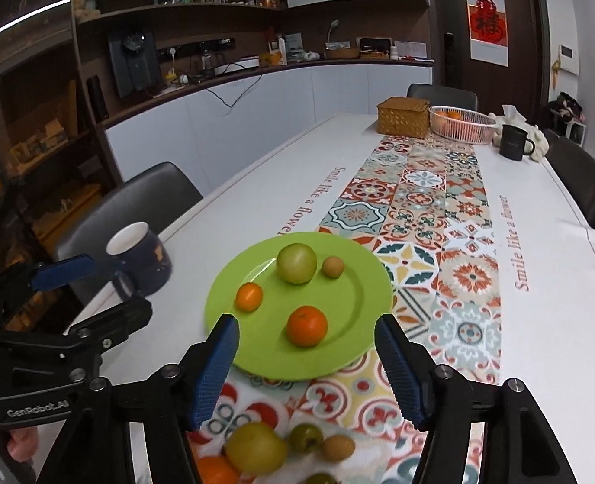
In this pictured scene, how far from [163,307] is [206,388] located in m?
0.312

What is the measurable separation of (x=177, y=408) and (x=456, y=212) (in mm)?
485

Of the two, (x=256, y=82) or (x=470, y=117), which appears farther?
(x=256, y=82)

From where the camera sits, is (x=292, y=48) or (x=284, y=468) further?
(x=292, y=48)

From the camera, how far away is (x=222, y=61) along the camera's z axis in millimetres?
1364

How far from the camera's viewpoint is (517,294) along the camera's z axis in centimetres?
25.9

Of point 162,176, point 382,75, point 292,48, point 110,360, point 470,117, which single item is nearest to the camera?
point 110,360

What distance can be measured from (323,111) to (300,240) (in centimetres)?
181.3

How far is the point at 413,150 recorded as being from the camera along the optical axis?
66.0 centimetres

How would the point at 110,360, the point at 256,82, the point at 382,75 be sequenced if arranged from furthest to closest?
1. the point at 382,75
2. the point at 256,82
3. the point at 110,360

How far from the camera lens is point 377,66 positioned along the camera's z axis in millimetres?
1484

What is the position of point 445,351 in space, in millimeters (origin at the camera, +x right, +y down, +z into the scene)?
(154, 115, 232)

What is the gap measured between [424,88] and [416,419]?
1403 millimetres

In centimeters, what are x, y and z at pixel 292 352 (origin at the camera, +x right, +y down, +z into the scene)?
(-0.6, 11.2, 25.4)

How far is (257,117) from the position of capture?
136.4cm

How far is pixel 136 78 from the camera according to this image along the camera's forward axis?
0.987m

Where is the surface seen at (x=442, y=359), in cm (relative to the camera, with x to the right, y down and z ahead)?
(14.8, 12.0, 22.6)

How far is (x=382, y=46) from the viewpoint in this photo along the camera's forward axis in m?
1.531

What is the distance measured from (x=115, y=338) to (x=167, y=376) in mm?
61

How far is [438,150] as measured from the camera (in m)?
0.651

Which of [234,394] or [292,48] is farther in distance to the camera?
[292,48]

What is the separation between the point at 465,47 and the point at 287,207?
2174 mm

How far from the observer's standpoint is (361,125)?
89.6cm
